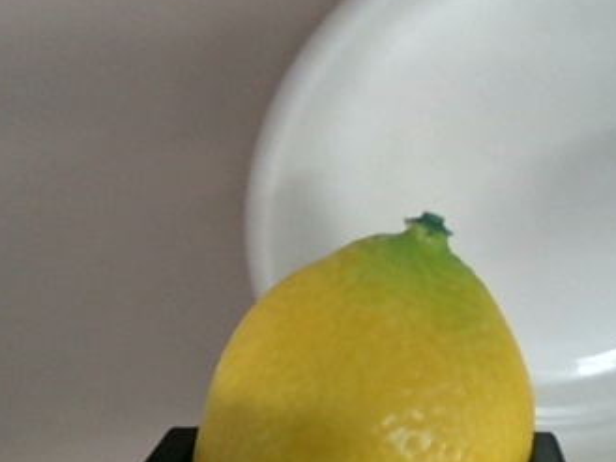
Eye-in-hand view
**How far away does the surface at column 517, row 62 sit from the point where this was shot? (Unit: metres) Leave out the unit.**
0.211

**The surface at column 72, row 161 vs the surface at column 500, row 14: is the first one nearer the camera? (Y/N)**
N

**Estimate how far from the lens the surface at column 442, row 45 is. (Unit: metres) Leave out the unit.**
0.212

